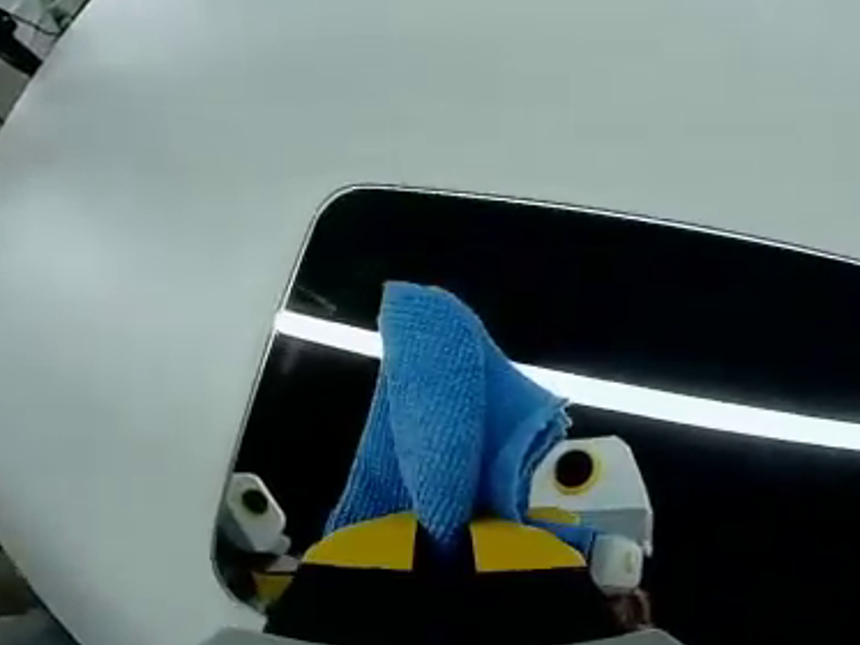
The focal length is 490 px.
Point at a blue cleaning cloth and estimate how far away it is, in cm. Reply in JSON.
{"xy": [459, 431], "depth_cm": 10.8}
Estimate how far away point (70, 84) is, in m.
0.37
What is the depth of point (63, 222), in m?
0.26
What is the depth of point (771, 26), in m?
0.16
